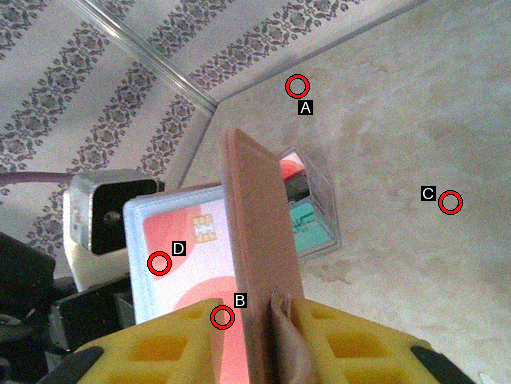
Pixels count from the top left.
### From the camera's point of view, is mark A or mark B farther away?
mark A

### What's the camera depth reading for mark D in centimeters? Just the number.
13.7

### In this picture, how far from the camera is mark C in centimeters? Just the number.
30.3

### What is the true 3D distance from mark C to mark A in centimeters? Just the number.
40.6

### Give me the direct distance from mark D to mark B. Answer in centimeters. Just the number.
5.8

